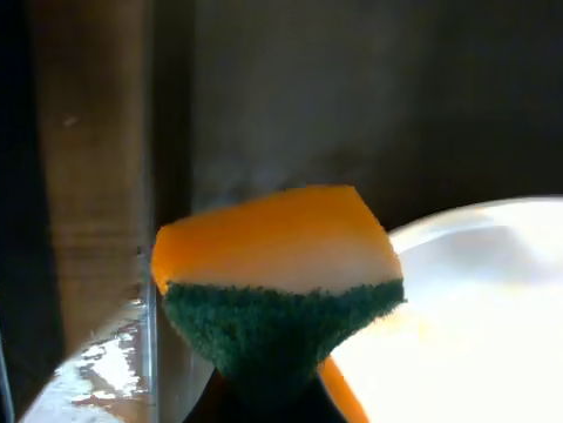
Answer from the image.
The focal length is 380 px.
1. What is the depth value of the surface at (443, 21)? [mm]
130 mm
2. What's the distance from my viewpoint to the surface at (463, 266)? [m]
0.148 m
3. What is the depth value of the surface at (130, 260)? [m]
0.166 m
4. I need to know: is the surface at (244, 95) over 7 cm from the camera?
yes
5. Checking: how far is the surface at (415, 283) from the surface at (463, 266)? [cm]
1.9 cm
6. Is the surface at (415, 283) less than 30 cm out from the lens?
yes
